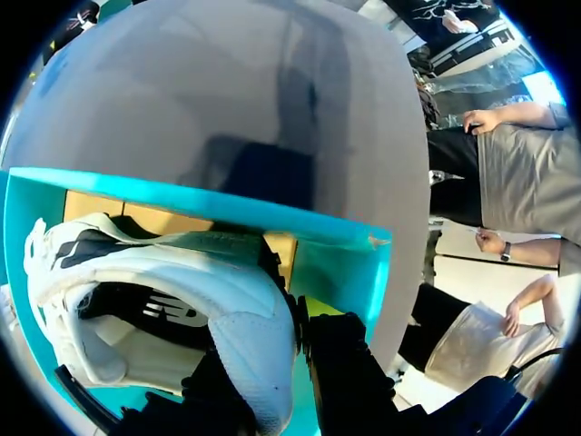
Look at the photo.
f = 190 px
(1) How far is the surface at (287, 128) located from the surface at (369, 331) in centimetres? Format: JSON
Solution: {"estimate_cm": 22.3}
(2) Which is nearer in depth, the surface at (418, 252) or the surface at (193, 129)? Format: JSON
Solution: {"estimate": "surface at (193, 129)"}
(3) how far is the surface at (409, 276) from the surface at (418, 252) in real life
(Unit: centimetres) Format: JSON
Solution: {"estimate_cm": 4.3}
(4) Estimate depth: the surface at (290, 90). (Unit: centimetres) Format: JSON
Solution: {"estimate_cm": 21.9}
